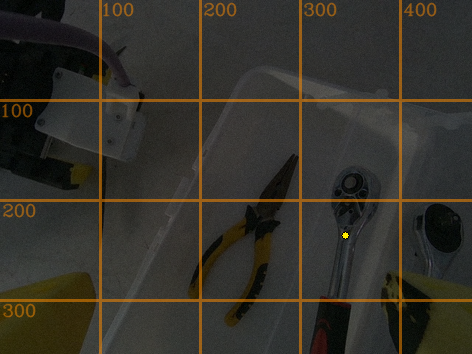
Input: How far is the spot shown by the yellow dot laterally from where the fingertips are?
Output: Right by 0.07 m
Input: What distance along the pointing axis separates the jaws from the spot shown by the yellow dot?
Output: 0.08 m
